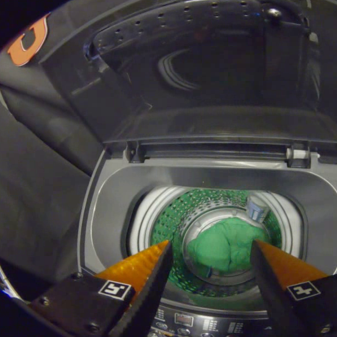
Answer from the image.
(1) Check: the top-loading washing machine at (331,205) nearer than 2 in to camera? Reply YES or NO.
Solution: NO.
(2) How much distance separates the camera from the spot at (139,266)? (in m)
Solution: 0.11 m.
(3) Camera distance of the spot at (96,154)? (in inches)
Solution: 36 in.
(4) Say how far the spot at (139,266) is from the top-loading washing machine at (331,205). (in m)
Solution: 0.20 m.
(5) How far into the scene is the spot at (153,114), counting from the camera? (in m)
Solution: 0.19 m.
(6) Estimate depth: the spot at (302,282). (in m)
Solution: 0.06 m.
